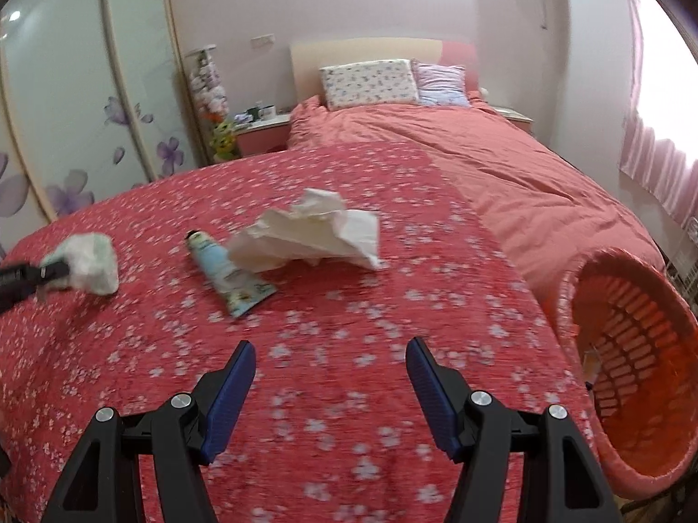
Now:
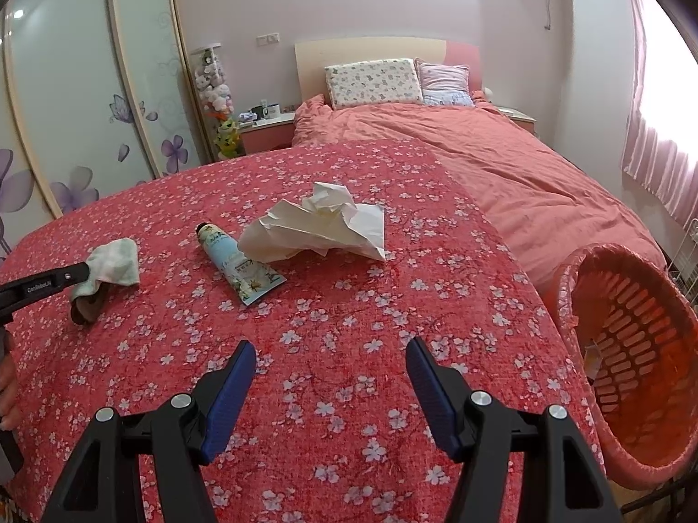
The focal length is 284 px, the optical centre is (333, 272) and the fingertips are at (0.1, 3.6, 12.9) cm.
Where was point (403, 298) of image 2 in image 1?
[397, 310]
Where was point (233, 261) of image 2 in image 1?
[222, 270]
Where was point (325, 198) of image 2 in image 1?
[316, 205]
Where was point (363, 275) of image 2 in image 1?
[356, 284]
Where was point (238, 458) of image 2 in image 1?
[228, 474]
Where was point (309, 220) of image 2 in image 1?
[298, 228]
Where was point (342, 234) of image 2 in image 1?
[332, 243]
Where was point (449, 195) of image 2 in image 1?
[445, 199]
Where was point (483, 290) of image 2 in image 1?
[480, 300]
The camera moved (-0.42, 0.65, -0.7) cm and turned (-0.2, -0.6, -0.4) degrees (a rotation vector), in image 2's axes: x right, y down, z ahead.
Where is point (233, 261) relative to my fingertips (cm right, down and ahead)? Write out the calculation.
In image 1: (222, 270)
Lens distortion: small
Without the rotation = (222, 270) rotated by (0.2, 0.6, 0.4) degrees = (225, 268)
Shift in x = 225 − 233 = -8 px, too small to triangulate
Estimated depth ≈ 21.8 cm
Right of the camera ≈ -8.1 cm
Down from the camera ≈ -0.9 cm
From the fingertips = (right, down, depth) − fingertips = (-8.1, -0.9, 21.8) − (0.1, 3.6, 12.9) = (-8.2, -4.5, 8.9) cm
Between the fingers? no
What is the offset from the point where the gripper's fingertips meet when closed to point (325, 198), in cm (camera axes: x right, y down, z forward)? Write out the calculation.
In image 1: (316, 205)
Lens distortion: small
Without the rotation = (316, 205) rotated by (0.2, 0.6, 0.4) degrees = (319, 204)
Shift in x = 319 − 325 = -6 px, too small to triangulate
Estimated depth ≈ 20.5 cm
Right of the camera ≈ -0.6 cm
Down from the camera ≈ -5.5 cm
From the fingertips = (right, down, depth) − fingertips = (-0.6, -5.5, 20.5) − (0.1, 3.6, 12.9) = (-0.7, -9.1, 7.6) cm
Between the fingers? no
